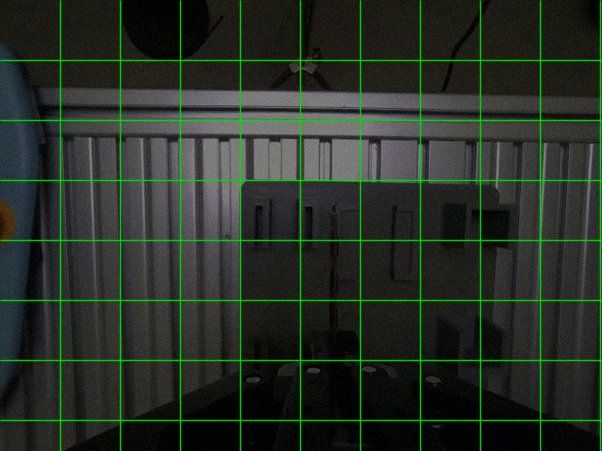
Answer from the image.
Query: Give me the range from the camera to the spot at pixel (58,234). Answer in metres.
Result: 0.286
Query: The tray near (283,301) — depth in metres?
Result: 0.292
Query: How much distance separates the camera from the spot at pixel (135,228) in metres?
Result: 0.290
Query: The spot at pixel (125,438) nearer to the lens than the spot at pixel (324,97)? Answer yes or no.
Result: yes
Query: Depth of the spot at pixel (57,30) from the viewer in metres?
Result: 1.070
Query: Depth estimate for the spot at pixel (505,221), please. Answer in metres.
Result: 0.264
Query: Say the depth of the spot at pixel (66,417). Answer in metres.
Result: 0.298
